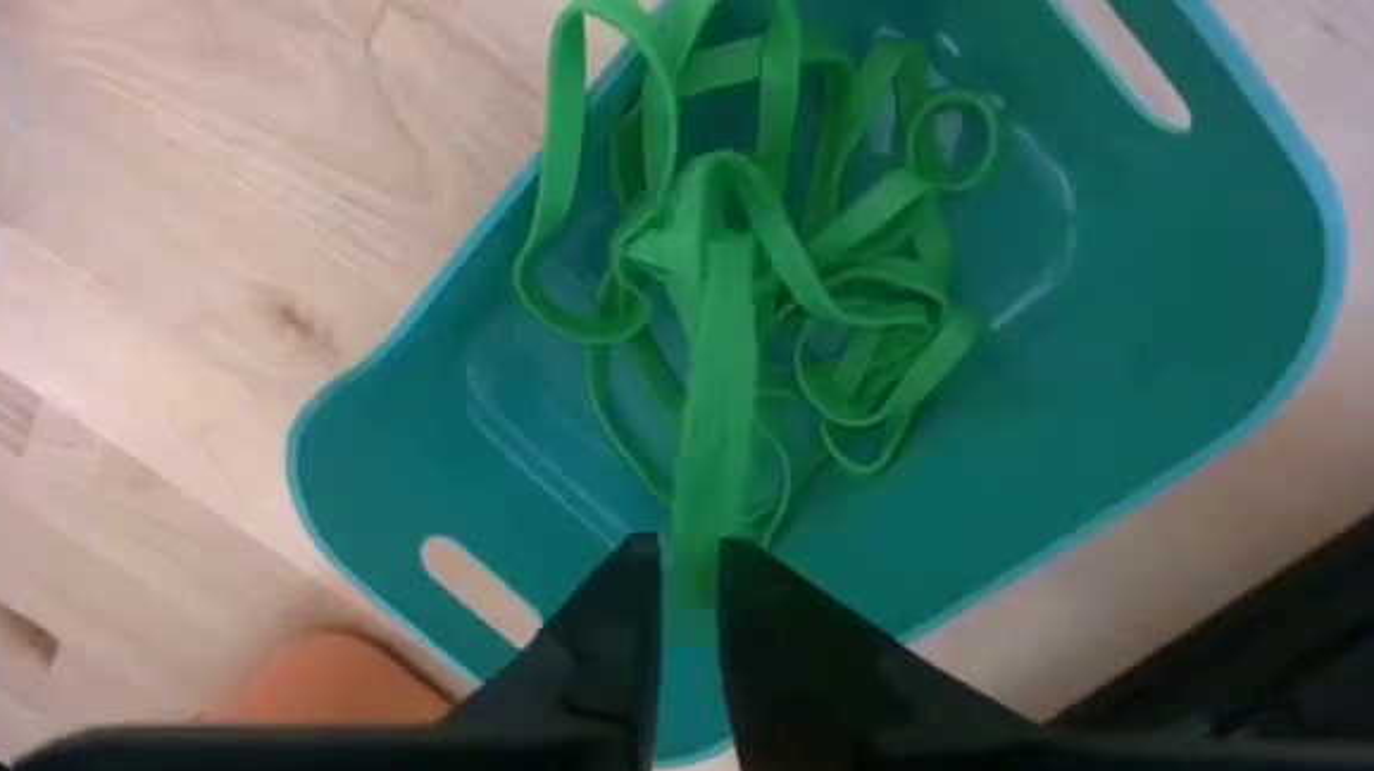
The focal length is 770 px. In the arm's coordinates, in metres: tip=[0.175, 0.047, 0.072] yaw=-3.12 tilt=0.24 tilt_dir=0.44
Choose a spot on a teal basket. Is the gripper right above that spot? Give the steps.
Teal basket: pixel (1191, 358)
Going straight down, the gripper lands at: (735, 393)
Error right in the picture: about 0.071 m
Error up in the picture: about 0.023 m
Picture right, in the arm's axes = (cos(yaw), sin(yaw)) = (cos(-3.12), sin(-3.12)) = (-1.000, -0.022)
Picture up, in the arm's axes = (-sin(yaw), cos(yaw)) = (0.022, -1.000)
Move = error right * picture right + error up * picture up = 0.071 * (-1.000, -0.022) + 0.023 * (0.022, -1.000) = (-0.070, -0.025) m
Goal = tip + move = (0.175, 0.047) + (-0.070, -0.025) = (0.105, 0.022) m
Distance to move = sqrt((-0.070)^2 + (-0.025)^2) = 0.074 m
Lined up (within 0.02 m)? 0.074 >= 0.02, so no
